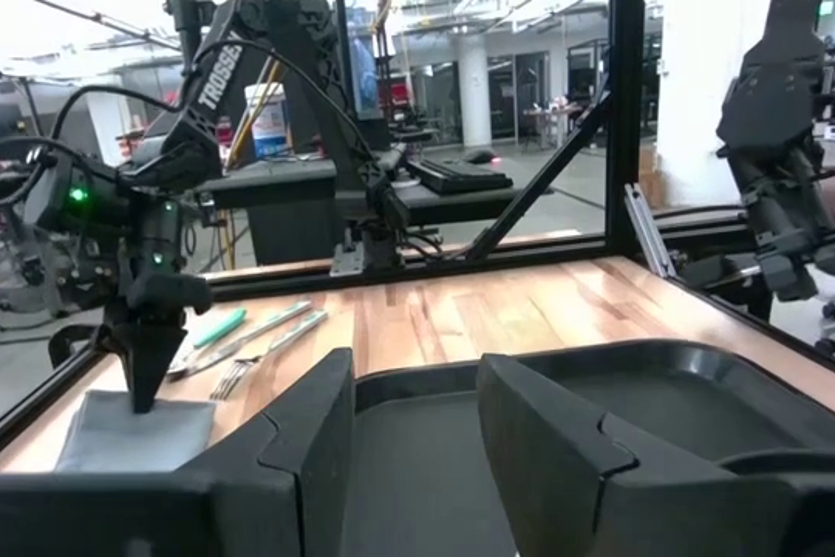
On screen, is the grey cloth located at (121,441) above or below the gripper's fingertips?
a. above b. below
b
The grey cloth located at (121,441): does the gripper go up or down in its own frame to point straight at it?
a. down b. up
a
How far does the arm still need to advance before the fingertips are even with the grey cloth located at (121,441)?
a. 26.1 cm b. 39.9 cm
a
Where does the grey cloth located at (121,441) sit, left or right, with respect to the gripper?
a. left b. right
a
